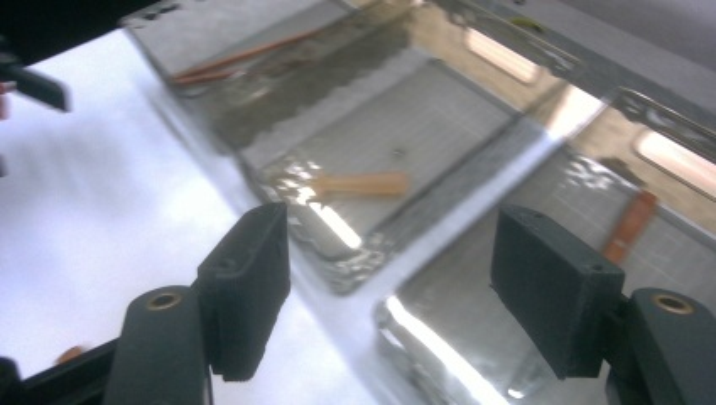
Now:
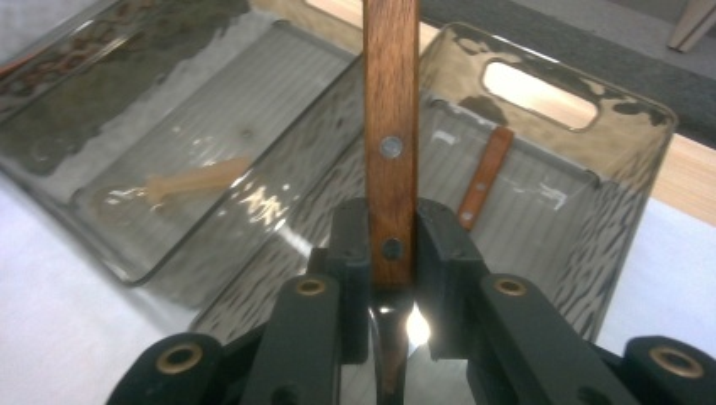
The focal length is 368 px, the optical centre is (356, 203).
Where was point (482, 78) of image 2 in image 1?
[637, 143]
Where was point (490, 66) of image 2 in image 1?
[650, 135]
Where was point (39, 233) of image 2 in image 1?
[217, 201]
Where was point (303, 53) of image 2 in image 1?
[453, 90]
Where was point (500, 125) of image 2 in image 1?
[645, 190]
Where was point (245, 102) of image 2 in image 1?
[398, 124]
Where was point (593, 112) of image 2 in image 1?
out of view
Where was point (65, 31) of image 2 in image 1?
[252, 40]
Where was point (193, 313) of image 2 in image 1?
[337, 297]
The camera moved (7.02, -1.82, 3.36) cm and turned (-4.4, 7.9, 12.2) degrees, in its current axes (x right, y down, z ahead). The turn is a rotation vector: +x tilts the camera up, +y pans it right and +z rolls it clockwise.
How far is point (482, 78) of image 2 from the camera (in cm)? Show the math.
In image 1: (637, 143)
Lens distortion: small
Corrected for the turn = (637, 143) rotated by (4.4, -7.9, -12.2) degrees = (549, 71)
Disparity in x = 549 − 482 = 67 px
Pixels from centre = 549 − 356 = 193 px
Depth = (focal length × move right − pixels from centre × move ahead) / disparity = (368 × 7.02 − 193 × 3.36) / 67 = (2583.36 − 648.48) / 67 = 1934.88 / 67 = 28.9 cm
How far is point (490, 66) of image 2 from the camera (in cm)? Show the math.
In image 1: (650, 135)
Lens distortion: small
Corrected for the turn = (650, 135) rotated by (4.4, -7.9, -12.2) degrees = (559, 61)
Disparity in x = 559 − 490 = 69 px
Pixels from centre = 559 − 356 = 203 px
Depth = (focal length × move right − pixels from centre × move ahead) / disparity = (368 × 7.02 − 203 × 3.36) / 69 = (2583.36 − 682.08) / 69 = 1901.28 / 69 = 27.6 cm
